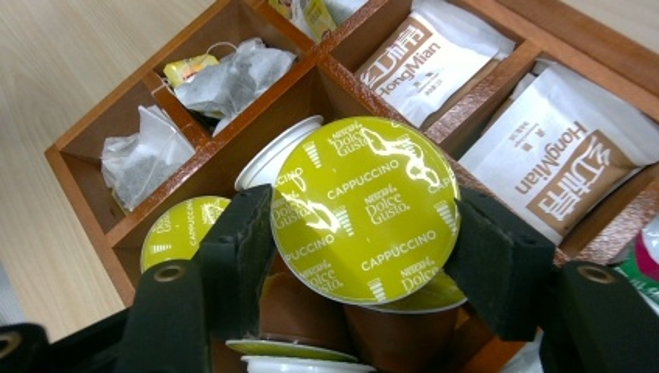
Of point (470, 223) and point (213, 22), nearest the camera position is point (470, 223).
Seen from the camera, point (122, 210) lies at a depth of 17.1 cm.
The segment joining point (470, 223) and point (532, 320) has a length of 2.3 cm.
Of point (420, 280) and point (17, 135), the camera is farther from point (17, 135).
